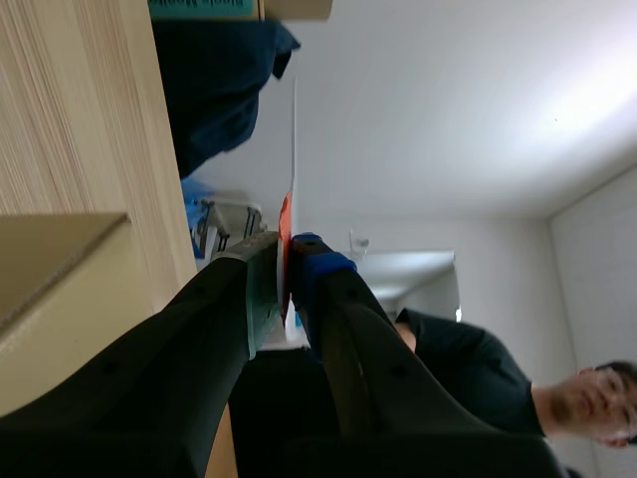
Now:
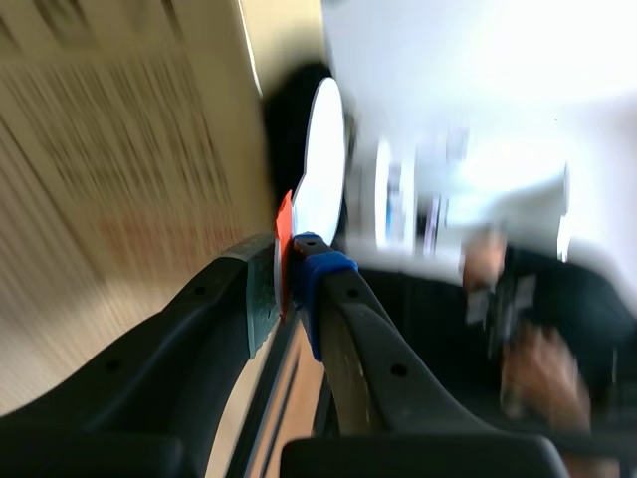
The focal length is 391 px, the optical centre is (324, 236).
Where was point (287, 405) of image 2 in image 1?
out of view
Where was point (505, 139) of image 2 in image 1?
[400, 244]
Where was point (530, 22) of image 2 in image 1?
[408, 154]
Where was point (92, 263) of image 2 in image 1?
out of view
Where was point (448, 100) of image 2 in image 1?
[347, 210]
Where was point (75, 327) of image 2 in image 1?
out of view
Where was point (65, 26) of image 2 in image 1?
out of view
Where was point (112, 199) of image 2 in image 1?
out of view
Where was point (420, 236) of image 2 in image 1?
hidden
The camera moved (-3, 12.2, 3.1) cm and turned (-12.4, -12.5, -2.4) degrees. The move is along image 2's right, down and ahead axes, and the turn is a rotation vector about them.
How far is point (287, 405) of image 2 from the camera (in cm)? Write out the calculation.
In image 1: out of view, so can't triangulate
Depth ≈ 49.6 cm
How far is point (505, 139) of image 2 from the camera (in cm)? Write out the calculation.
In image 1: (400, 244)
Lens distortion: small
With the camera's turn undone = (400, 244) rotated by (12.4, 12.5, 2.4) degrees = (498, 161)
Shift in y = 161 - 139 = 22 px
Pixels from centre = 161 - 236 = -75 px
Depth = (focal length · move down - pixels from centre · move ahead) / shift = (391 · 12.2 - (-75) · 3.1) / 22 = (4770.2 - (-232.5)) / 22 = 5002.7 / 22 = 227.4 cm
